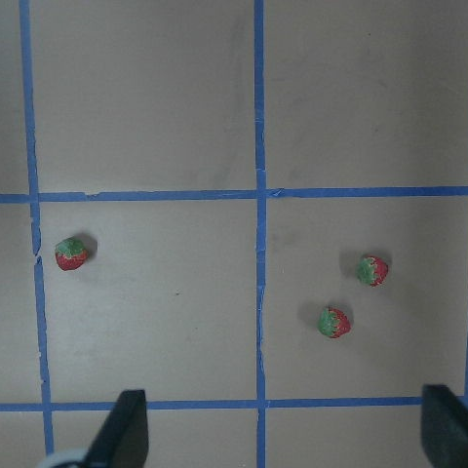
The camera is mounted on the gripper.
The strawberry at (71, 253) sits 466 mm from the camera.
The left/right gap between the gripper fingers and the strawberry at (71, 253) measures 196 mm to the left.
